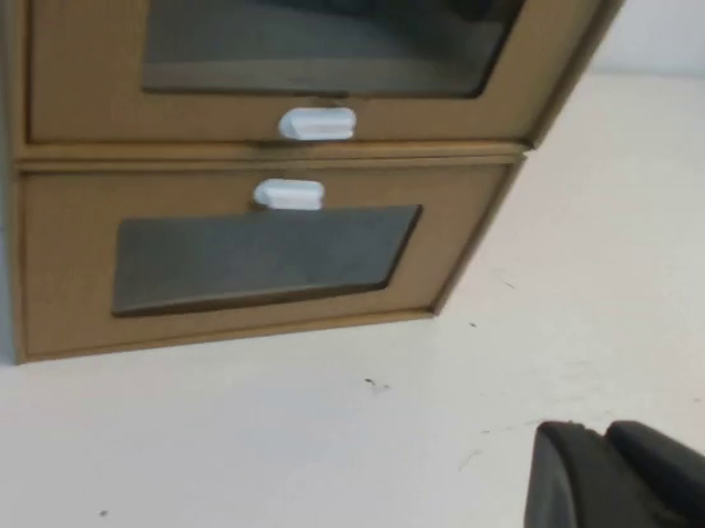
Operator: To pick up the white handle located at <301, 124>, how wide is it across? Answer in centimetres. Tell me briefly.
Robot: The span of the white handle located at <301, 124> from edge to edge is 1.3 cm.
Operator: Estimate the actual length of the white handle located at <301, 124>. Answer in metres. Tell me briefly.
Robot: The object referred to as the white handle located at <301, 124> is roughly 0.033 m long.
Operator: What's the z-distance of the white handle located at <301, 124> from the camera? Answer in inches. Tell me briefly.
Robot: Looking through the camera, the white handle located at <301, 124> is about 12.8 in away.
